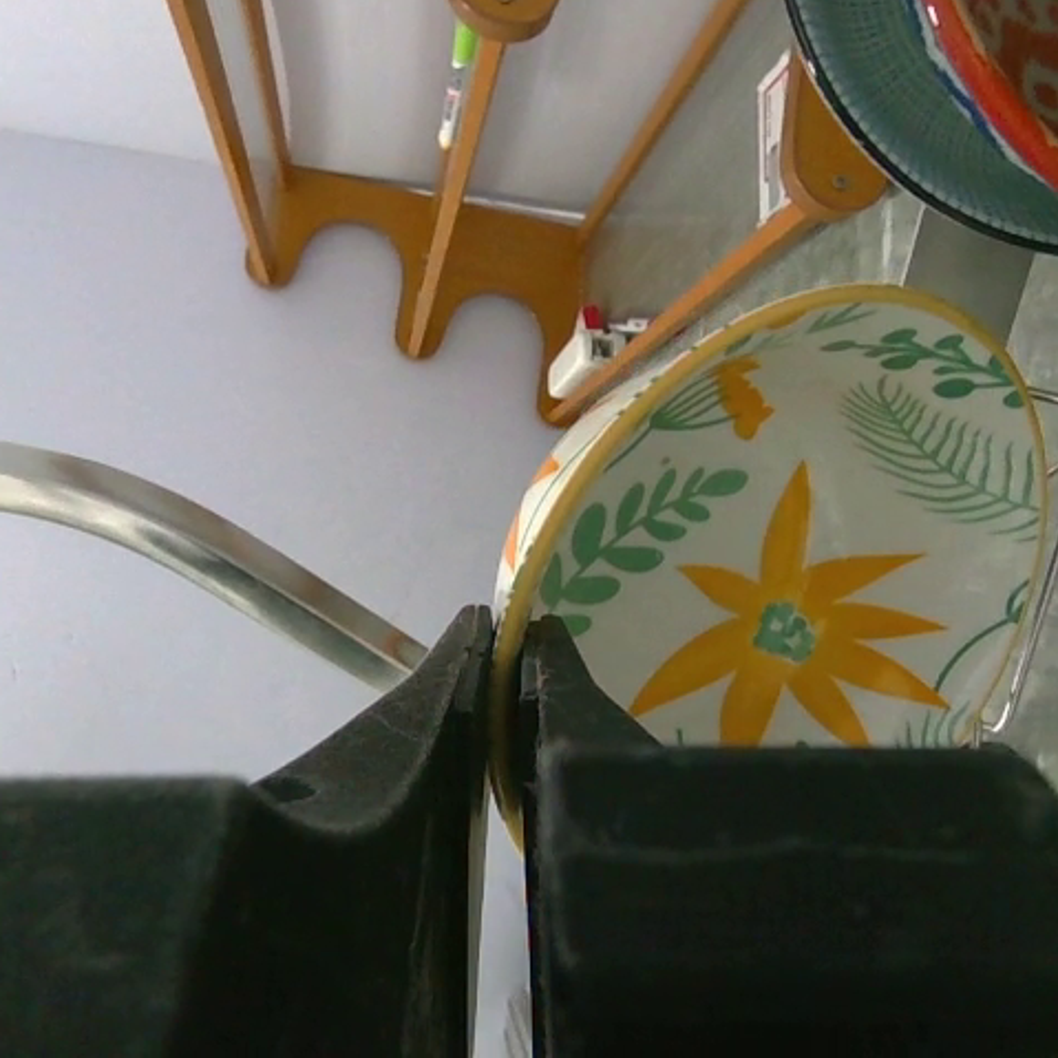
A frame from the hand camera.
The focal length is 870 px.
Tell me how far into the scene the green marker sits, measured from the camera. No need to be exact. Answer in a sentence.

It's roughly 49 cm from the lens.

